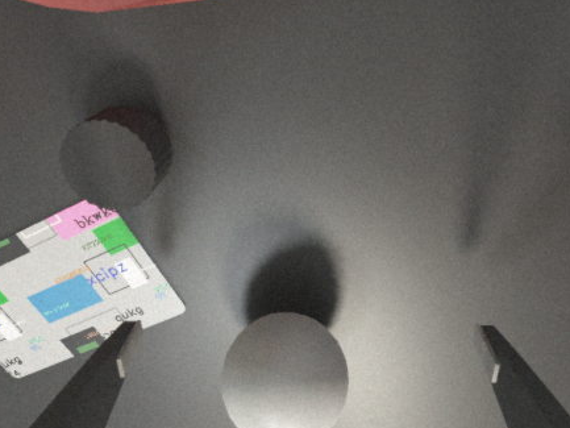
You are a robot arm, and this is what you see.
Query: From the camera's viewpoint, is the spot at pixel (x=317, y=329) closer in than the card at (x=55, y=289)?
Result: Yes.
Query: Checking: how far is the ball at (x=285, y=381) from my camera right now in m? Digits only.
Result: 0.137
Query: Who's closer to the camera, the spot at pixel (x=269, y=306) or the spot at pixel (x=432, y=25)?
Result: spot at pixel (x=432, y=25)
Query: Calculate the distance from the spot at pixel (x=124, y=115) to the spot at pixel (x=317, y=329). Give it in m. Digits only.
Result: 0.090
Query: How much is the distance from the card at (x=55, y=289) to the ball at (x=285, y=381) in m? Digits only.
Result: 0.095
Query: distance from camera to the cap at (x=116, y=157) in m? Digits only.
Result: 0.131
